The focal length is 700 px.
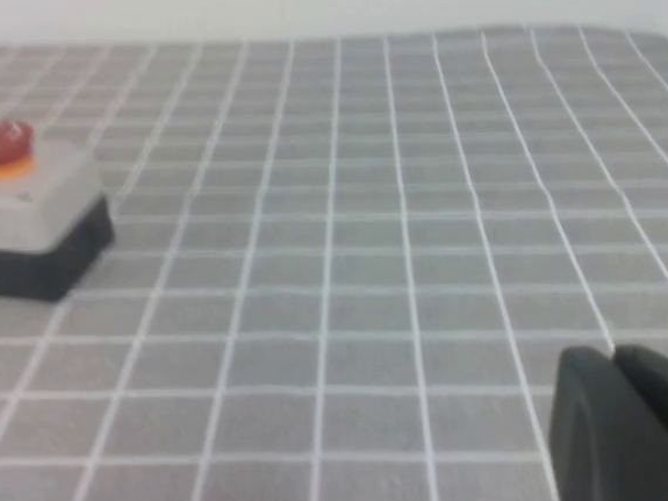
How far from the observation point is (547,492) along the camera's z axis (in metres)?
0.282

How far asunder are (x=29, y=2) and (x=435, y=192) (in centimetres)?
50.1

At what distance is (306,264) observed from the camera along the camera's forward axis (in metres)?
0.414

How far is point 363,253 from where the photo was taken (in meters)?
0.420

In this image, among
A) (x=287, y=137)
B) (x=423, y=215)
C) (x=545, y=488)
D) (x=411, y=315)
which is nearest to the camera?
(x=545, y=488)

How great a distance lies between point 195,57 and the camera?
0.703 meters

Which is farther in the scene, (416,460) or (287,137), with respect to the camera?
(287,137)

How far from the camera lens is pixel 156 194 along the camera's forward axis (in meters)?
0.484

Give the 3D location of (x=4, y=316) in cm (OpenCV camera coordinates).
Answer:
(-17.8, 3.6, 38.2)

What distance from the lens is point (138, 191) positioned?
489 mm

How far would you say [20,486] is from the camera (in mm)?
292

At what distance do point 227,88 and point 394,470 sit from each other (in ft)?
1.425

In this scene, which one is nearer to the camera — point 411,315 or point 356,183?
point 411,315

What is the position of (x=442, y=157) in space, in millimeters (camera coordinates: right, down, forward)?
(79, -68, 517)

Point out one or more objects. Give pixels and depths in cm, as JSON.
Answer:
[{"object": "box", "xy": [45, 206], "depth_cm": 36.3}]

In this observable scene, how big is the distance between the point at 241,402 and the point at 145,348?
66 millimetres

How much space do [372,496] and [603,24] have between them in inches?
24.59

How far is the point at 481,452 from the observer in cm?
29.9
